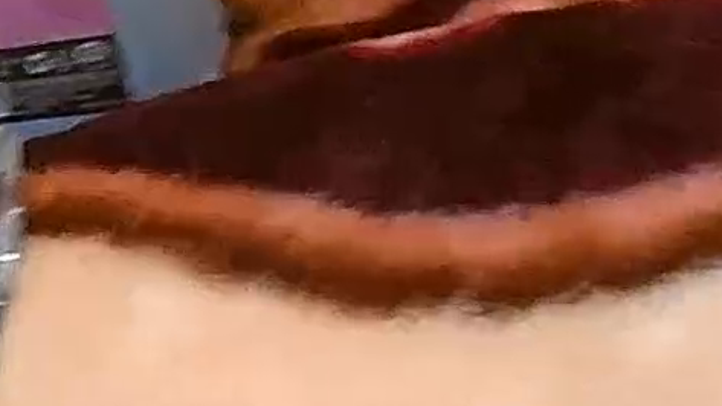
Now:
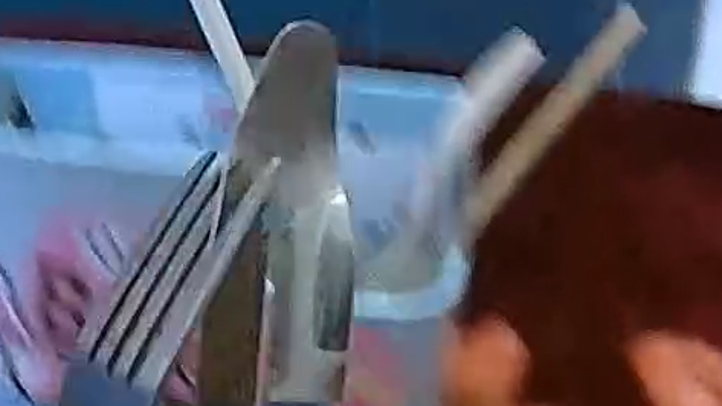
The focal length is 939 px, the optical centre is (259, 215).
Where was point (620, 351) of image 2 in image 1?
out of view
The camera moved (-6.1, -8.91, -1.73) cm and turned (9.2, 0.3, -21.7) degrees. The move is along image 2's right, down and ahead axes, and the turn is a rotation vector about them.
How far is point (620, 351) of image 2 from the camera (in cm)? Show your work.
Same point in image 1: out of view, so can't triangulate
Depth ≈ 31.8 cm
